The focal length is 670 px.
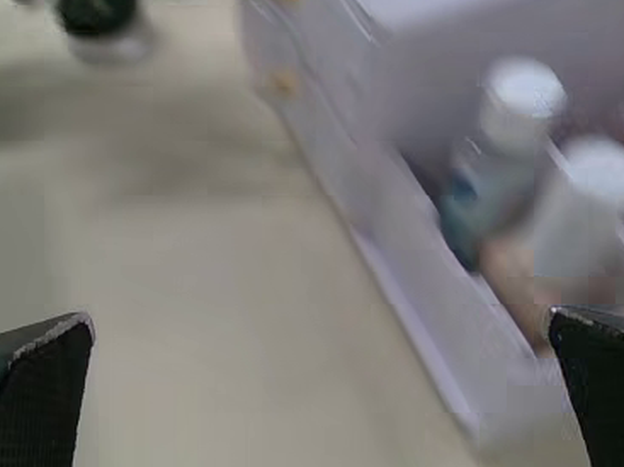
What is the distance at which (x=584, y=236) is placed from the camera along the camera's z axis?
0.703ft

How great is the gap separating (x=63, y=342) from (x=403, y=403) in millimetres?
220

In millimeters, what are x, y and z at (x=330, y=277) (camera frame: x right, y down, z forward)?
(9, 22, 323)

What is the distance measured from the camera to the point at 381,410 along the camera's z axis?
28.5cm

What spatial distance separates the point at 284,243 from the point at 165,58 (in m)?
0.153

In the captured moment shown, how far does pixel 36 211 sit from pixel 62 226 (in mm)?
18

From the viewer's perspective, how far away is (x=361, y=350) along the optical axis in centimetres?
30.1

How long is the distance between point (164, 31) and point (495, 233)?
26.0 cm

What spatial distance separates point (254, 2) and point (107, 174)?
11.9 cm

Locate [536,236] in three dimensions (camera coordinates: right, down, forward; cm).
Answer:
(7.5, 0.1, 22.9)

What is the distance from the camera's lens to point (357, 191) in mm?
308

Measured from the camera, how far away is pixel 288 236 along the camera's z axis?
13.18 inches

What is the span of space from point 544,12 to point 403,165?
0.077 meters

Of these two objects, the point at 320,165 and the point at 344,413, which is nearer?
the point at 344,413

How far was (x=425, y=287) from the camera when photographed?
0.283m

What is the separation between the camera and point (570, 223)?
214mm

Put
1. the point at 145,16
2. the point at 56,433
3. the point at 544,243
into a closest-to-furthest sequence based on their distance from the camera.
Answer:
1. the point at 56,433
2. the point at 544,243
3. the point at 145,16

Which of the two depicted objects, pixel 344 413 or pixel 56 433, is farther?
pixel 344 413

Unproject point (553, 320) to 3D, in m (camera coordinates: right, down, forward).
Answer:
(0.036, 0.013, 0.103)

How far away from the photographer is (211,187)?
0.349 m

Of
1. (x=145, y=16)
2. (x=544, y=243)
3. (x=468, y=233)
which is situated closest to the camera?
(x=544, y=243)

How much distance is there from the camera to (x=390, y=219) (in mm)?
296

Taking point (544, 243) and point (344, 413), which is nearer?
point (544, 243)
